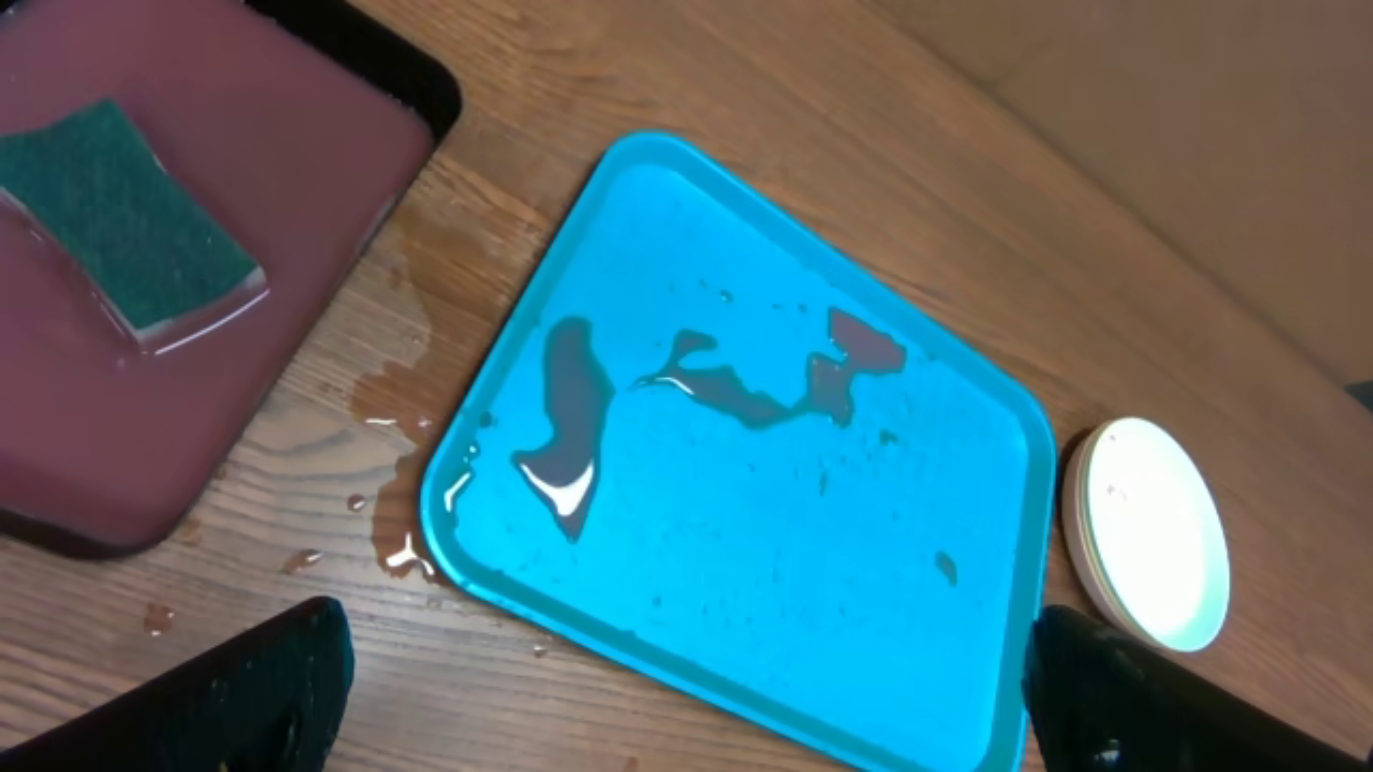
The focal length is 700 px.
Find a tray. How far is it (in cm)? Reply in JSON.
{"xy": [325, 129], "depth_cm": 35.4}
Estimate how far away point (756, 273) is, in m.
0.47
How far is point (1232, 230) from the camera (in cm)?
73.2
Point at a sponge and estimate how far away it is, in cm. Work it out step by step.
Location: (129, 215)
Edges: (71, 254), (165, 172)
Size in pixels = √((165 - 71)² + (254 - 172)²) = 125 px
Physical size ≈ 4.8 cm
Distance from the camera = focal length × physical size / size in pixels = 700 × 4.8 / 125 = 26.9 cm
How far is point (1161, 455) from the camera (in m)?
0.61
